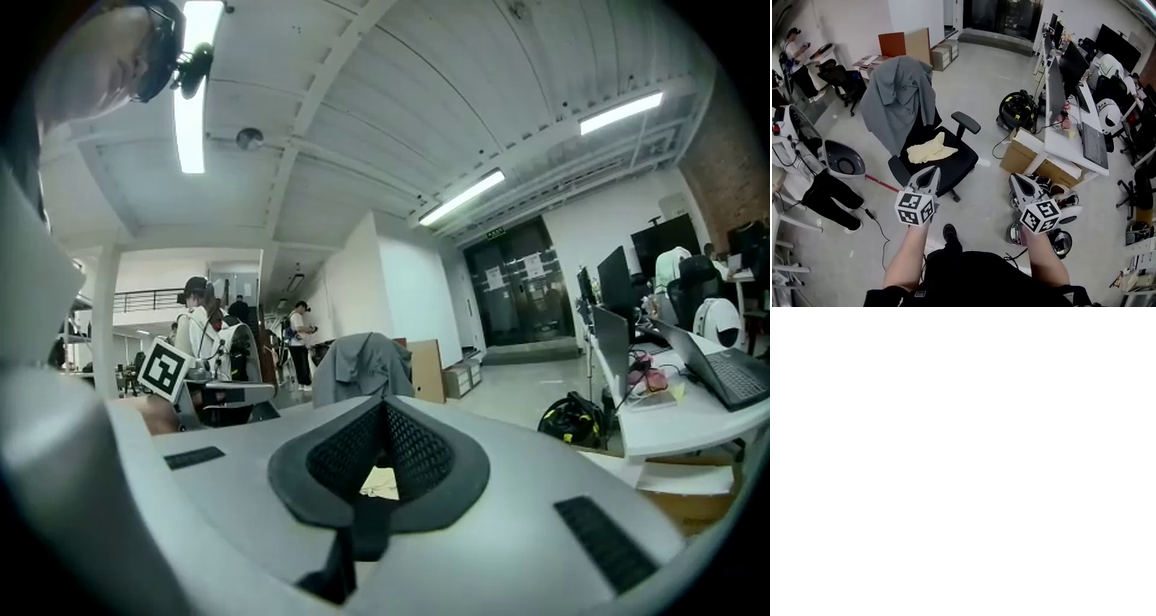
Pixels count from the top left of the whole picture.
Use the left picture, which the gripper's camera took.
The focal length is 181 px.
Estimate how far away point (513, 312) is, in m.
3.37
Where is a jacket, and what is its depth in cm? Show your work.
Pixel: (361, 367)
Opposite edges: (314, 373), (411, 361)
Apparent span = √((411 − 314)² + (373 − 361)²) = 98 px
Physical span ≈ 51.9 cm
Depth = focal length × physical span ÷ apparent span = 181 × 51.9 ÷ 98 = 95.9 cm
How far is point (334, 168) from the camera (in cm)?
171.1
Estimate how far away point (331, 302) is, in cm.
377.4
